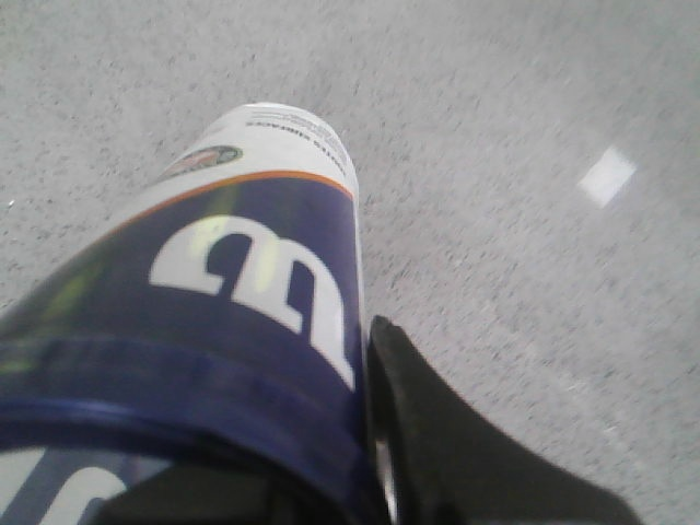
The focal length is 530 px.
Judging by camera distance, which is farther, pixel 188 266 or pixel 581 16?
pixel 581 16

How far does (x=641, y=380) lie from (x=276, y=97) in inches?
11.75

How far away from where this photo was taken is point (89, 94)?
0.325 m

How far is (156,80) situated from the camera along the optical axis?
33.7 centimetres

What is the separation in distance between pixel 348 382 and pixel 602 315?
1.018ft

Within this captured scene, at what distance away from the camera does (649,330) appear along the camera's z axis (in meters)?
0.360

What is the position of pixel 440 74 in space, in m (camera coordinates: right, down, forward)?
(0.064, -0.116, 0.384)

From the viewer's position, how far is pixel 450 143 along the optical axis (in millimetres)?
369

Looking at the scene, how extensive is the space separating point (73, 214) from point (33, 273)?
38 mm

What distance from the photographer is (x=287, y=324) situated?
0.090m

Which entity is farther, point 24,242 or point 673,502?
point 673,502

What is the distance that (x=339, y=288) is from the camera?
111mm

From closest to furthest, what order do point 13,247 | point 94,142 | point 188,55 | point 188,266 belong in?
1. point 188,266
2. point 13,247
3. point 94,142
4. point 188,55

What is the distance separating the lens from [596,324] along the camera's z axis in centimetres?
35.3

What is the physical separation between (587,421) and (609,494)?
0.305 metres

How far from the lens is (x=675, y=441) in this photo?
0.341 m

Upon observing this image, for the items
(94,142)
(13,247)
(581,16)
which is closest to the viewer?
(13,247)

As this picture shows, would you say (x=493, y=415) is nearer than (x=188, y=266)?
No

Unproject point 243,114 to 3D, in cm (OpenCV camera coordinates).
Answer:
(-3.6, -4.2, 18.1)

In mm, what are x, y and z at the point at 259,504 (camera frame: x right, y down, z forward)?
(-10, 29, 58)

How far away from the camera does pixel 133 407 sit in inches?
2.75

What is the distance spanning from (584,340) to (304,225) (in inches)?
11.38

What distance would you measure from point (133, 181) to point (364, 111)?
153 millimetres
